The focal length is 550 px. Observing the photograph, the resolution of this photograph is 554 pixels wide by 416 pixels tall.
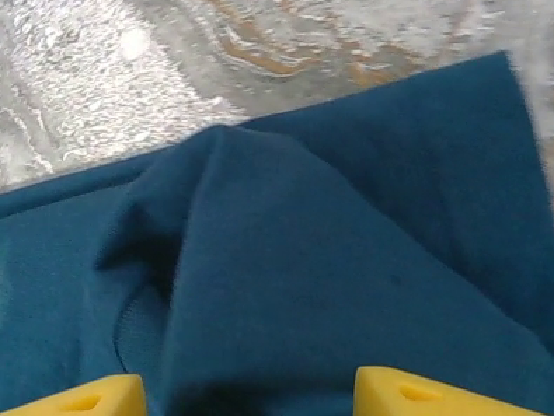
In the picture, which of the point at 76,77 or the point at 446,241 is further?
the point at 76,77

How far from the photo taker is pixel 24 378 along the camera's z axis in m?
0.155

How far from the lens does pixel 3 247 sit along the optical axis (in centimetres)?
16.9

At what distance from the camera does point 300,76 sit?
6.99 inches

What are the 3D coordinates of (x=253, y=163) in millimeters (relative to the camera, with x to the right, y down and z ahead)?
(-6, -11, 136)

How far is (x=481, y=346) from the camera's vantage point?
128mm

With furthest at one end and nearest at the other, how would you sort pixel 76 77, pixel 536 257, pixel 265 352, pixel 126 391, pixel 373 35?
1. pixel 76 77
2. pixel 373 35
3. pixel 536 257
4. pixel 265 352
5. pixel 126 391

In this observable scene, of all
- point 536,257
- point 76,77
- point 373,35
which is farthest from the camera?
point 76,77

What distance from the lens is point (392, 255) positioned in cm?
13.4

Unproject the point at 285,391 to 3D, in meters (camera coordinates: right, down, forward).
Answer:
(0.002, 0.039, 0.117)

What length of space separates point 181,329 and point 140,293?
29mm

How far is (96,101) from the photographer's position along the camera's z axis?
193mm

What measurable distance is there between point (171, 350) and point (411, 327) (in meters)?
0.054

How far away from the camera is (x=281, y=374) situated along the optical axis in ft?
0.382

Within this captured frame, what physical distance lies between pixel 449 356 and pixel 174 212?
0.073 m

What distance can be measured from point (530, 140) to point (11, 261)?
0.511 feet

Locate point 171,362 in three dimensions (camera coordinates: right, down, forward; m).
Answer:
(-0.022, 0.032, 0.114)

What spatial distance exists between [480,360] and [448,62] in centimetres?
8.9

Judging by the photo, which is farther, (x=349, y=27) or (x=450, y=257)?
(x=349, y=27)

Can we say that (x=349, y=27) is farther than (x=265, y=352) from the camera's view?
Yes

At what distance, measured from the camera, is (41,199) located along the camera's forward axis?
0.183 m

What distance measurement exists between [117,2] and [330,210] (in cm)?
12.0

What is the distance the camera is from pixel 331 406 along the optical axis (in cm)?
11.9
